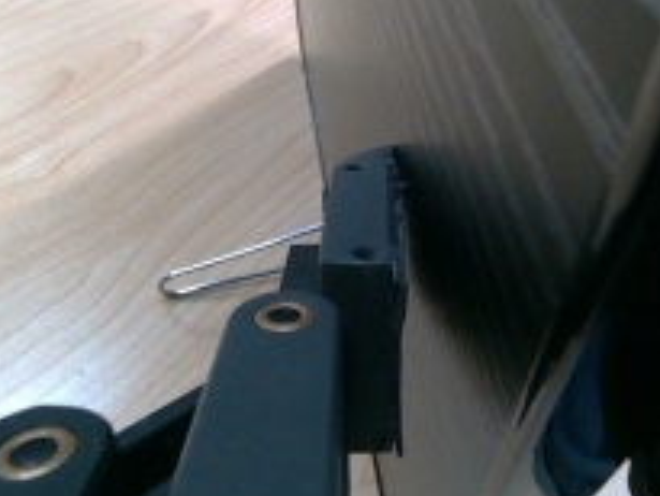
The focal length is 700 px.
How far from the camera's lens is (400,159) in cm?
12.5

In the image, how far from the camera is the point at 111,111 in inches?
12.92

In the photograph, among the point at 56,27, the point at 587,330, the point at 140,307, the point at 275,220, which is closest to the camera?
the point at 587,330

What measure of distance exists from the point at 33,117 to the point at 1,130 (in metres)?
0.015

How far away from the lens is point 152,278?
0.281m

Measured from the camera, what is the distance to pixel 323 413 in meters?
0.064

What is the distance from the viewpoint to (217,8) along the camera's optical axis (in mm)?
395

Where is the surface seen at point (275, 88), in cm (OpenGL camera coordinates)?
(-2.8, 8.5, -36.7)

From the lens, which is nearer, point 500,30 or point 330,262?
point 500,30

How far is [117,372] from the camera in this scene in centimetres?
25.6

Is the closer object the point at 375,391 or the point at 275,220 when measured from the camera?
the point at 375,391

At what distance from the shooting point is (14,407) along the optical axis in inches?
9.45

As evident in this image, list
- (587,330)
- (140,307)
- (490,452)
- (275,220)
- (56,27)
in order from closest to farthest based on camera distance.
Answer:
(587,330) < (490,452) < (140,307) < (275,220) < (56,27)

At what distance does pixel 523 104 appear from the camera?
60 mm

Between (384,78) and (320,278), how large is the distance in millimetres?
68

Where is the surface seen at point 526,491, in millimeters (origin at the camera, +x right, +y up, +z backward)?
(22, -27, -77)

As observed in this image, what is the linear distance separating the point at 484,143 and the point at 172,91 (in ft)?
0.978

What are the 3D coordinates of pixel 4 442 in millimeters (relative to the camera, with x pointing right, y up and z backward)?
(-28, -17, -64)

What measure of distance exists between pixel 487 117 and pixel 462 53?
1.0cm

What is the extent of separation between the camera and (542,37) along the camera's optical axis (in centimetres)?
5.5

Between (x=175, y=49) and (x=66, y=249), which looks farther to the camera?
(x=175, y=49)

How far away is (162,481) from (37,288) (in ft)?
0.698

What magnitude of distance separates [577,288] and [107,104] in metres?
0.310
